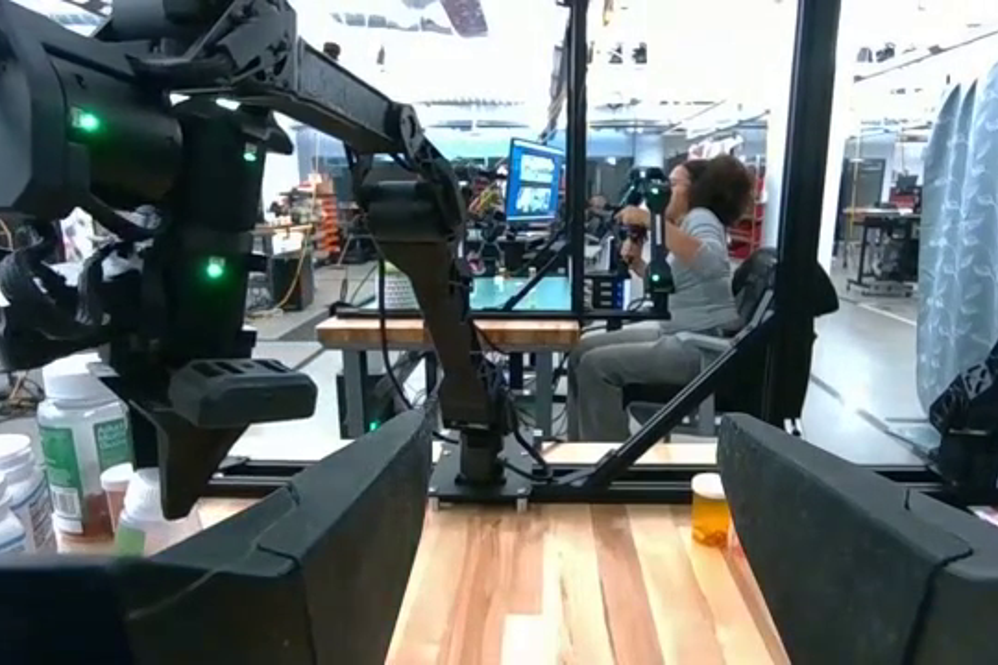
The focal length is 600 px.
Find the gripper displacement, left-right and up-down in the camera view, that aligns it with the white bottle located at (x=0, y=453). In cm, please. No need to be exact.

Left by 32 cm / down by 12 cm.

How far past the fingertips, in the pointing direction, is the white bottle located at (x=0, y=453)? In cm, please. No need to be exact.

Roughly 20 cm.

